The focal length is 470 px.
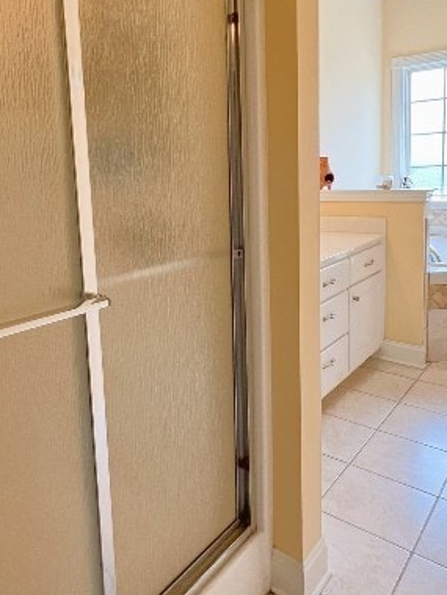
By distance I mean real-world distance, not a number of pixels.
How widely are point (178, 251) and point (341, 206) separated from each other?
2.12 meters

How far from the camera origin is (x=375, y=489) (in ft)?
6.50

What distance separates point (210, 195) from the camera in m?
1.17

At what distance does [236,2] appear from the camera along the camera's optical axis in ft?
3.61

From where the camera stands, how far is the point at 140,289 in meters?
1.02

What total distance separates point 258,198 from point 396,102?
3811mm

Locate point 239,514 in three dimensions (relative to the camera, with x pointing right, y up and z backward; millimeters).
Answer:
(27, -598, -1453)

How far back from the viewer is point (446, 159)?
4.44 metres

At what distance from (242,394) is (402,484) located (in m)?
1.00

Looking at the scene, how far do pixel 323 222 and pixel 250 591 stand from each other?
2.14m

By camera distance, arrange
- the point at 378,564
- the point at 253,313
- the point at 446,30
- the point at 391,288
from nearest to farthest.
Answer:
the point at 253,313
the point at 378,564
the point at 391,288
the point at 446,30

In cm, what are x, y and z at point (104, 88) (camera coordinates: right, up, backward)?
(-24, 41, -84)

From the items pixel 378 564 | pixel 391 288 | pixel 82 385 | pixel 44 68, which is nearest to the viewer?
pixel 44 68

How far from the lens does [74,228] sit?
0.81m

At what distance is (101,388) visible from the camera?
0.92 metres

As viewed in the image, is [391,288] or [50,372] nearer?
[50,372]

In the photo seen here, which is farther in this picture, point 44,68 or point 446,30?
point 446,30

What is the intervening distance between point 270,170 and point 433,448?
63.3 inches

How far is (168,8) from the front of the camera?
963 mm

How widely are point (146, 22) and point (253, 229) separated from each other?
0.57m

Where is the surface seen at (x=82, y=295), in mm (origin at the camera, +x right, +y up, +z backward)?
(-268, 10, -848)

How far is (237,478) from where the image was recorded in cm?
142

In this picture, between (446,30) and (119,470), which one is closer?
(119,470)
